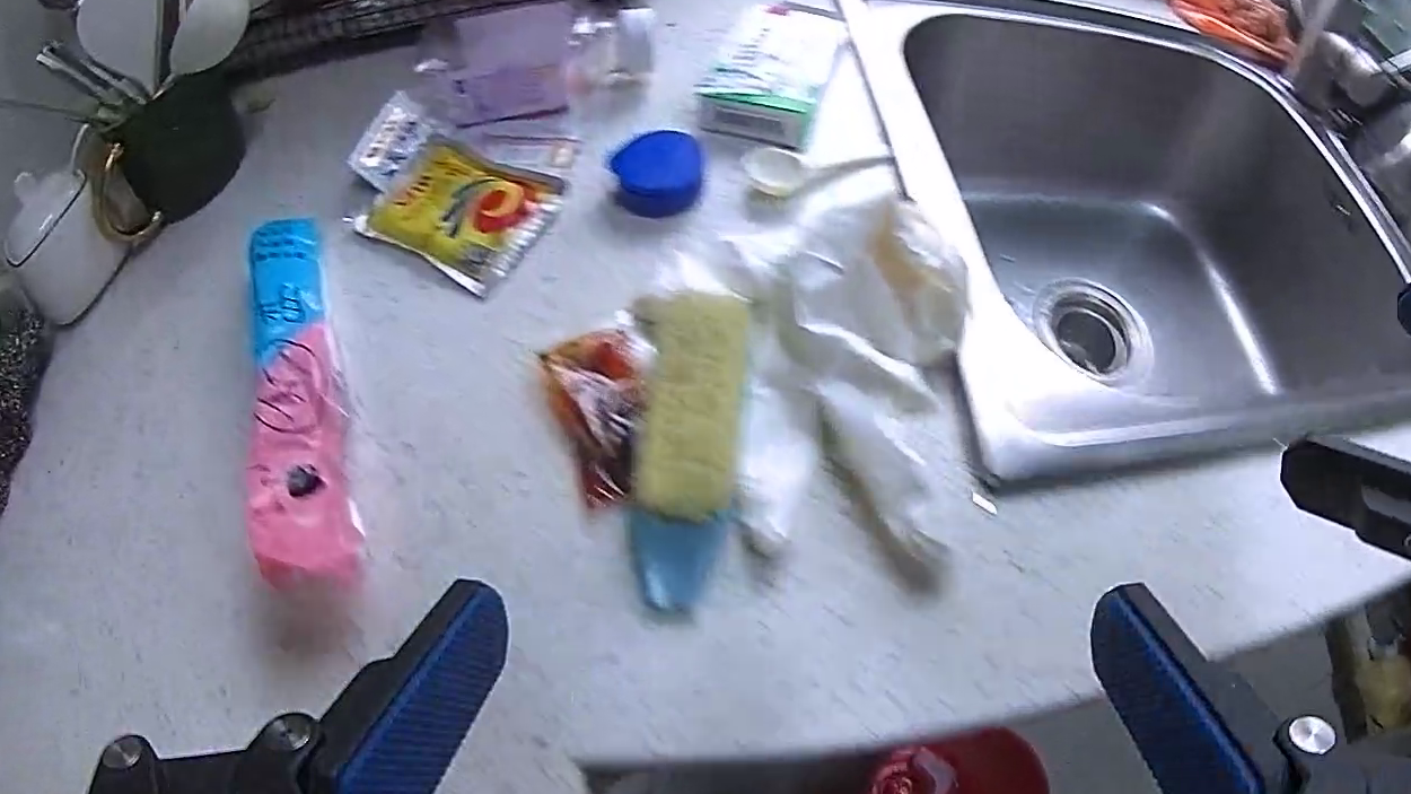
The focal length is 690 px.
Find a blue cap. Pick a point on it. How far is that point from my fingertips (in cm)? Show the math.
Where the fingertips would meet: pixel (790, 563), depth ≈ 13.1 cm
Blue cap: pixel (657, 172), depth ≈ 31.0 cm
Forward = object depth - fingertip depth = 31.0 - 13.1 = 17.9 cm
Right of the fingertips ≈ -6.3 cm
Down from the fingertips ≈ -13.4 cm
Total distance = √(forward² + right² + down²) = √(17.9² + (-6.3)² + (-13.4)²) = 23.2 cm
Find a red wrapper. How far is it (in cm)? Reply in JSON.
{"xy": [587, 403], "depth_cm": 25.9}
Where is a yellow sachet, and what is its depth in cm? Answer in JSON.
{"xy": [463, 211], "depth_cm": 30.9}
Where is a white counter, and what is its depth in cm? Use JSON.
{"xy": [446, 483], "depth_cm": 24.5}
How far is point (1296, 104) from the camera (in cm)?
47.1
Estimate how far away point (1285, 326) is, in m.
0.511
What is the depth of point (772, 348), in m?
0.278
